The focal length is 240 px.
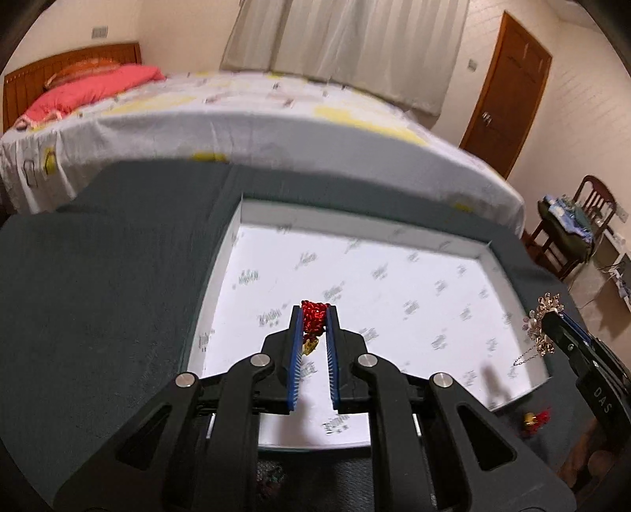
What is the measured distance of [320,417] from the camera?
0.130 meters

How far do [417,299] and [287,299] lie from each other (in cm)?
12.6

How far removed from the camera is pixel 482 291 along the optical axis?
250 millimetres

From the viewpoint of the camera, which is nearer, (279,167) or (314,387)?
(314,387)

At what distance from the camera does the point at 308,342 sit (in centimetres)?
12.4

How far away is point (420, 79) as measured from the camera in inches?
52.39

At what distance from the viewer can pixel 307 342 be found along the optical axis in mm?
123

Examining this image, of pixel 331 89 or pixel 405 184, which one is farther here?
pixel 331 89

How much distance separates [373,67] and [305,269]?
1.751 metres

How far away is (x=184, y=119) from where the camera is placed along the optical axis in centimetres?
37.0

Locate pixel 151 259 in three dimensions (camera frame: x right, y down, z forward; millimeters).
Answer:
(-152, 5, 189)

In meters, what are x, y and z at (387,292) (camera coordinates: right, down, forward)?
(0.068, 0.035, 0.220)

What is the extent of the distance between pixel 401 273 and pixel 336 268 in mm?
70

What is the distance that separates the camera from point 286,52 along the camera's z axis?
3.978 ft

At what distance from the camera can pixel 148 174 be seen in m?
0.320

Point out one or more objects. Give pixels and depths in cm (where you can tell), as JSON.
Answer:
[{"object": "white lined box", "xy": [355, 275], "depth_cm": 22.6}, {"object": "red beaded ornament", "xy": [314, 320], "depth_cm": 12.4}, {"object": "brooch", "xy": [540, 312]}, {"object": "chair", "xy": [570, 243]}, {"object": "dark grey cloth table", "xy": [98, 275]}]

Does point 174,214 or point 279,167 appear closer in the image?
point 174,214

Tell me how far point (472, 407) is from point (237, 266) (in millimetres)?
196
